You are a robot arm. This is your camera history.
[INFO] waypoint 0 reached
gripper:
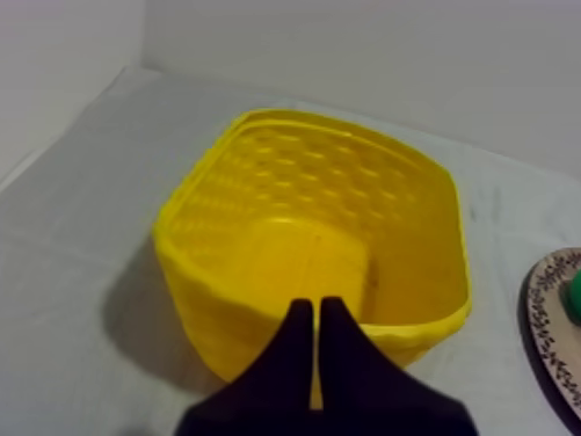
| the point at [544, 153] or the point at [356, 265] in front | The point at [356, 265]. |
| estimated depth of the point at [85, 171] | 45.9 cm. |
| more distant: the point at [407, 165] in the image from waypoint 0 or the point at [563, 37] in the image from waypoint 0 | The point at [563, 37] in the image from waypoint 0. |
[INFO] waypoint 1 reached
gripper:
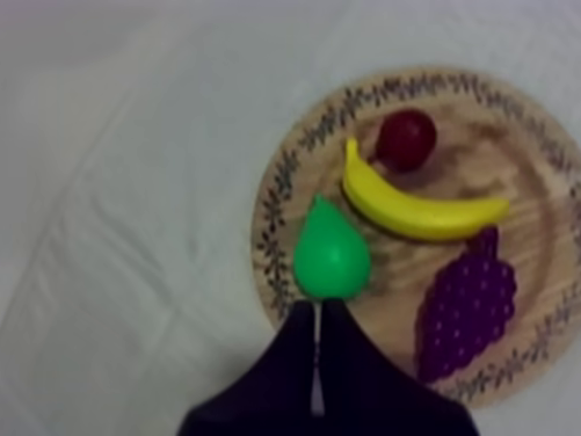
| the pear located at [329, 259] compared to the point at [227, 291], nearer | The pear located at [329, 259]. |
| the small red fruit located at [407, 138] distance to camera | 36.7 cm. |
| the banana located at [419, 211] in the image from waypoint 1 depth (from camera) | 35.8 cm. |
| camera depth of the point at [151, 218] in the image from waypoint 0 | 42.1 cm. |
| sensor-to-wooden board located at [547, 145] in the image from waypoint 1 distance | 36.2 cm. |
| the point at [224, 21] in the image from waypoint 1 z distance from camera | 50.1 cm. |
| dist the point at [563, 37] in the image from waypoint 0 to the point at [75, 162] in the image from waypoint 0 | 71.0 cm. |
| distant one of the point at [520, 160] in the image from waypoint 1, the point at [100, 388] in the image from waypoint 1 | The point at [100, 388] in the image from waypoint 1. |
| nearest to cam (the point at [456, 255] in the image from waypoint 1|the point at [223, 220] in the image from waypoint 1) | The point at [456, 255] in the image from waypoint 1. |
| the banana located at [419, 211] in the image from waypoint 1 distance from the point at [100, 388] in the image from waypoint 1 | 39.2 cm. |
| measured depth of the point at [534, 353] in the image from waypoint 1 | 33.4 cm. |
